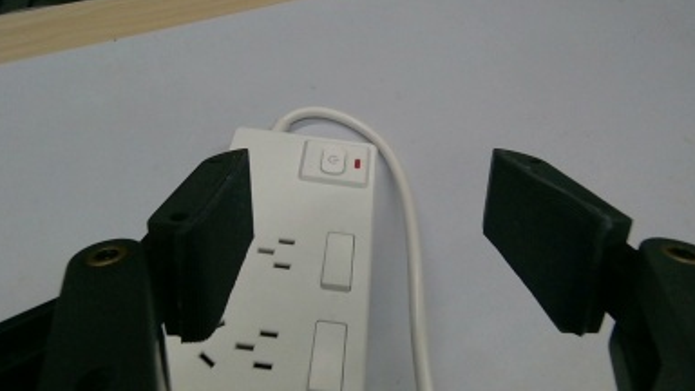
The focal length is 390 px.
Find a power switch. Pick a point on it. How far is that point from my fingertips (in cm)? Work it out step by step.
Where the fingertips would meet: pixel (379, 181), depth ~ 11.2 cm
Power switch: pixel (339, 248), depth ~ 19.4 cm
Forward = object depth - fingertip depth = 19.4 - 11.2 = 8.2 cm
Right of the fingertips ~ -1.2 cm
Down from the fingertips ~ 3.5 cm
Distance = sqrt(forward**2 + right**2 + down**2) = sqrt(8.2**2 + (-1.2)**2 + 3.5**2) = 9.0 cm
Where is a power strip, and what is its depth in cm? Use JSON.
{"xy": [286, 344], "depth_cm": 16.8}
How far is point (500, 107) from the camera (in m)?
0.294
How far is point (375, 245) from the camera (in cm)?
22.3
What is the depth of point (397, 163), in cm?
24.3
